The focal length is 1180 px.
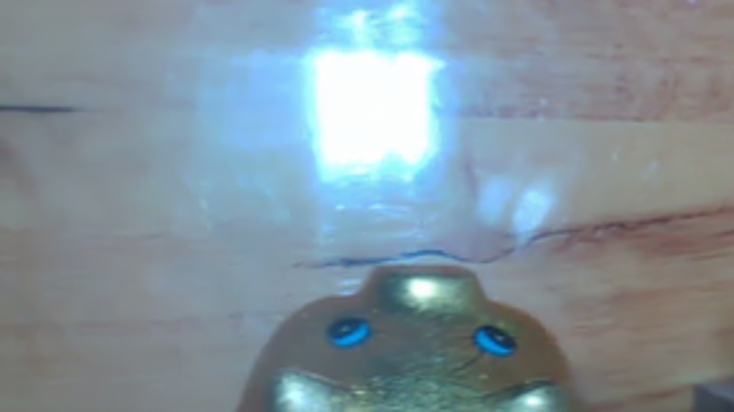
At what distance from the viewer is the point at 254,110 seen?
1.482ft

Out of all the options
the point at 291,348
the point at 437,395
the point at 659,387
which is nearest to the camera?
the point at 437,395

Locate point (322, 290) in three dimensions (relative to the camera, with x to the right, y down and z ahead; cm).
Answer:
(-1.7, 3.2, 44.9)

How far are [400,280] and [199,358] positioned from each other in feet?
0.350

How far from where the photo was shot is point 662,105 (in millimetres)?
449

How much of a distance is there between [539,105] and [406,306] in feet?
0.386

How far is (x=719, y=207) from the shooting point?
448 mm

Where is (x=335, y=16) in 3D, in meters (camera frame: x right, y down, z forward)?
(-0.012, -0.073, 0.453)

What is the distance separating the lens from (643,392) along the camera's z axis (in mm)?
446

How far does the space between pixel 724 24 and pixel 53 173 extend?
0.862ft

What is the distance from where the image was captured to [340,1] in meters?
0.453

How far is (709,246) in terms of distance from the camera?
447 mm

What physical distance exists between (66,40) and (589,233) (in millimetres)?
213

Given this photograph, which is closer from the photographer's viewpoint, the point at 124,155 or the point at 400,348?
the point at 400,348

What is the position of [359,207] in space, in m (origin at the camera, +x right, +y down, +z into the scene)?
(-0.003, 0.000, 0.450)

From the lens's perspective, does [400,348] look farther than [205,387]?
No

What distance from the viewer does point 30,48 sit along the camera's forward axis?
45.4 centimetres

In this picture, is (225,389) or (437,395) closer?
(437,395)

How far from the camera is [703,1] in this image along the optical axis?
45.0 centimetres

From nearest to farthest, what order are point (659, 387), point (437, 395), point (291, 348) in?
point (437, 395) → point (291, 348) → point (659, 387)

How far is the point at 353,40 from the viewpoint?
1.483ft

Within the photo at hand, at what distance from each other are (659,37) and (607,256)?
8.7 cm
